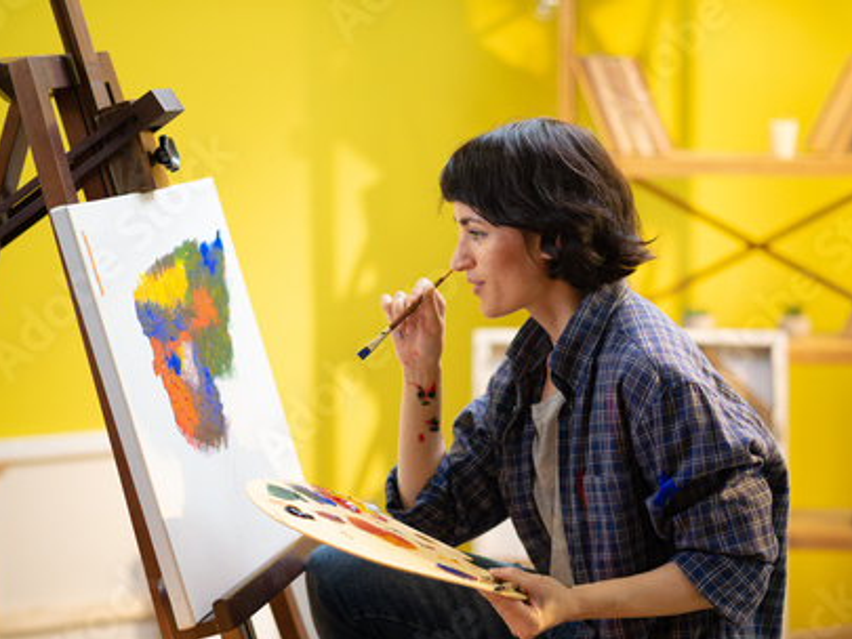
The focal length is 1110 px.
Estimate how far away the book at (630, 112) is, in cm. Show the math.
Opposite edges: (619, 57), (645, 156)
Physical size ~ 21.6 cm
Size in the image = sqrt((645 - 619)**2 + (156 - 57)**2) = 102 px
Depth = focal length * physical size / size in the image = 1110 * 21.6 / 102 = 235.1 cm
